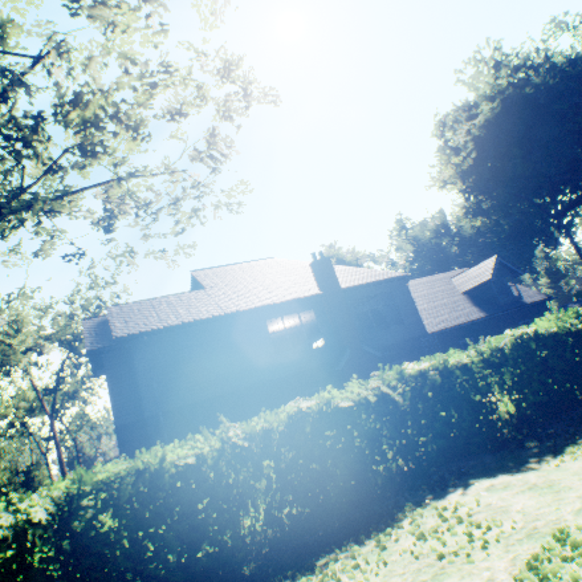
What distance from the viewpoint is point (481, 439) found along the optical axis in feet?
36.1

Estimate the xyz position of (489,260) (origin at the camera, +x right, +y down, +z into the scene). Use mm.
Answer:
(12829, -2044, 27849)

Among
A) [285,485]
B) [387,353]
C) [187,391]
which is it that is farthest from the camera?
[387,353]

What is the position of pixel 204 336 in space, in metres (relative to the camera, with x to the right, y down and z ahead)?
(-3.97, 2.02, 19.47)

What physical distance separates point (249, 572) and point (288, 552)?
2.80 ft

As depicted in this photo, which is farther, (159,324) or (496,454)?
(159,324)

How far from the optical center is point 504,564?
521 centimetres

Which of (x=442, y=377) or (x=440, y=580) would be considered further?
(x=442, y=377)

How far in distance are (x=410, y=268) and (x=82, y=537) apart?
75.0 meters

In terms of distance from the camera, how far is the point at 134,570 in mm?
7635

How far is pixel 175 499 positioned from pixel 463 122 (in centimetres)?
5103

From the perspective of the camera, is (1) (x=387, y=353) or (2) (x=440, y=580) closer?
(2) (x=440, y=580)

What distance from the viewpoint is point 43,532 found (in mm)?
7171

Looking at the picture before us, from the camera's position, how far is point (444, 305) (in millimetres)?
27077

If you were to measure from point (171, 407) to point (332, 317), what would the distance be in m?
8.76

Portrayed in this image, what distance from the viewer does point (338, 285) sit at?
73.1ft

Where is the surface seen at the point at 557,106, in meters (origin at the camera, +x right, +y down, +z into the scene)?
(25.32, -17.63, 40.17)

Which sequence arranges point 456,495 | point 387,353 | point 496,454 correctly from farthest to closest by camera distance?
point 387,353, point 496,454, point 456,495

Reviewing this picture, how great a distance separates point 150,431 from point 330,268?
11.6 meters

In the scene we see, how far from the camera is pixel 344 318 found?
2170 centimetres

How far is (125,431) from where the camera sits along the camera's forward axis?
17.5 metres

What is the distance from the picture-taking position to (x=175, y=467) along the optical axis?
8.56 meters

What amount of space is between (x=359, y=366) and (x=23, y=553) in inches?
628
